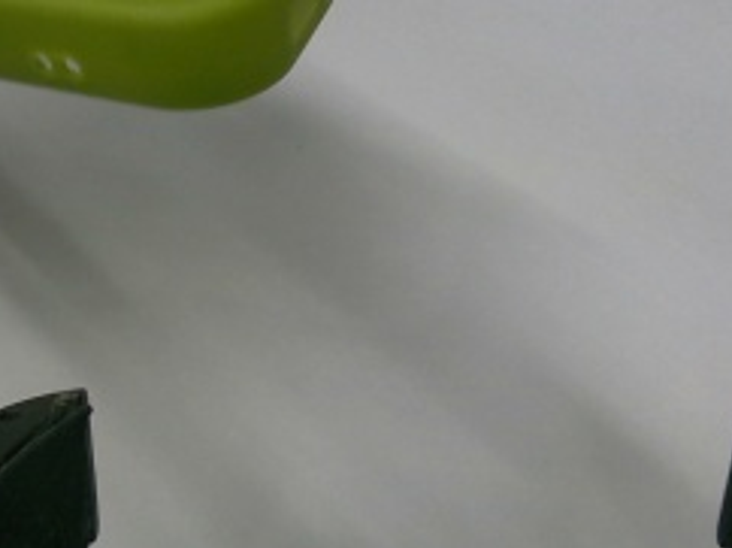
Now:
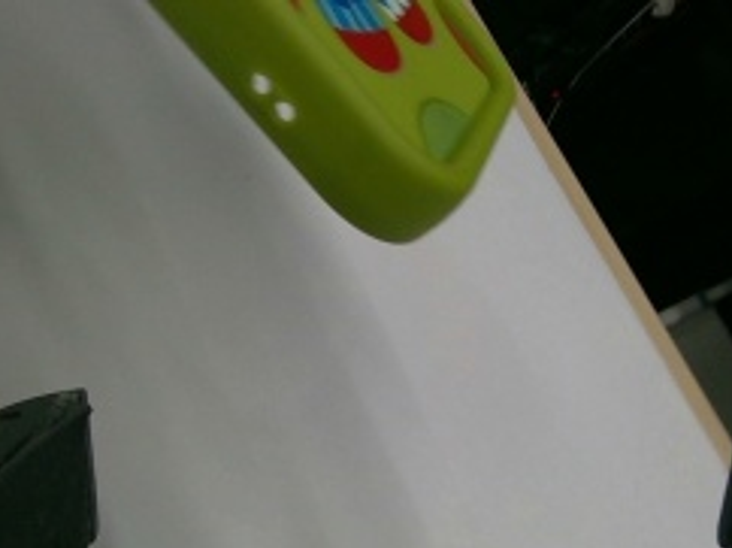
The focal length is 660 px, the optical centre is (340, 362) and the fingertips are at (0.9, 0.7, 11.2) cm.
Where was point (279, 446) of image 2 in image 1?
[428, 357]
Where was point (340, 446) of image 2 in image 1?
[495, 326]
